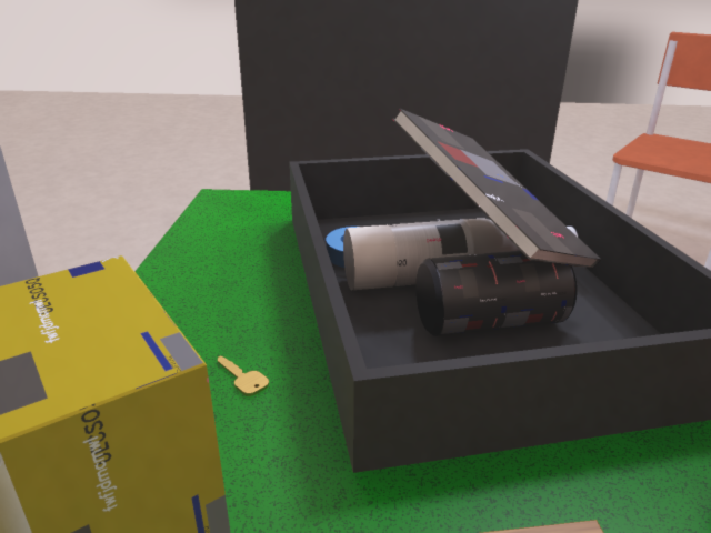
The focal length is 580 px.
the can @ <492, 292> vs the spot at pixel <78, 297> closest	The spot at pixel <78, 297>
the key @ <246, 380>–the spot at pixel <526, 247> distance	23 centimeters
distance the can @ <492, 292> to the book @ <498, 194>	8 centimeters
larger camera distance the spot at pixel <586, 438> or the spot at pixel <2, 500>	The spot at pixel <586, 438>
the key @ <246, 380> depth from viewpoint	44 centimeters
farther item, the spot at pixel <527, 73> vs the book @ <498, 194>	The spot at pixel <527, 73>
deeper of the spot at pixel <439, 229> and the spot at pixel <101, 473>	The spot at pixel <439, 229>
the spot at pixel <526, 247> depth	42 centimeters
